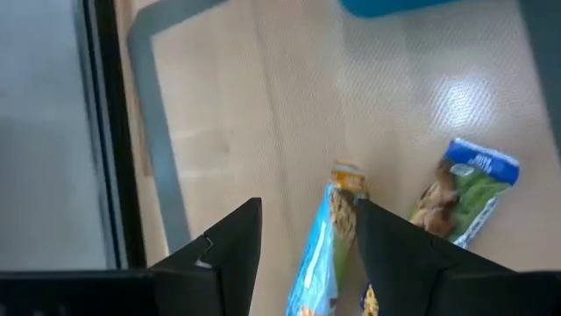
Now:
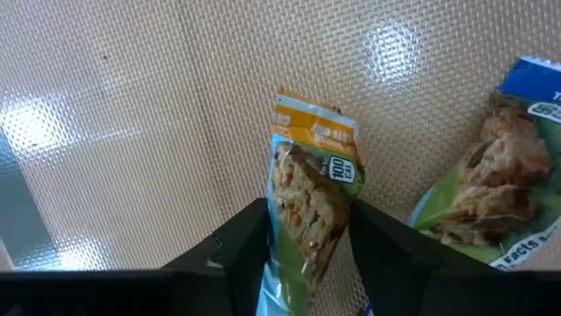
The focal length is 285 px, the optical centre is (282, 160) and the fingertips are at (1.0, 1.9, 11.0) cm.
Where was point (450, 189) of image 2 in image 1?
[413, 210]
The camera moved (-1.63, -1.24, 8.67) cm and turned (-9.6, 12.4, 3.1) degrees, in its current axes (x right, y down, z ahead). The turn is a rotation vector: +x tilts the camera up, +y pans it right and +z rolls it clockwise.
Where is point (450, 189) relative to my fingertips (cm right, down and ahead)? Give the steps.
Match in image 1: (413, 210)
Lens distortion: small
Corrected for the turn = (413, 210) rotated by (9.6, -12.4, -3.1) degrees = (344, 155)
Shift in x = 344 - 450 = -106 px
Pixels from centre = 344 - 282 = 62 px
Depth = (focal length · move right - pixels from centre · move ahead) / shift = (285 · (-1.63) - 62 · 8.67) / (-106) = (-464.55 - 537.54) / (-106) = -1002.09 / (-106) = 9.5 cm
Right of the camera = (x - centre x) · depth / focal length = (450 - 282) · 9.5 / 285 = 5.6 cm
Down from the camera = (y - centre y) · depth / focal length = (189 - 160) · 9.5 / 285 = 1.0 cm
From the fingertips = (right, down, depth) - fingertips = (5.6, 1.0, 9.5) - (1.0, 1.9, 11.0) = (4.6, -0.9, -1.5) cm
Between the fingers? maybe
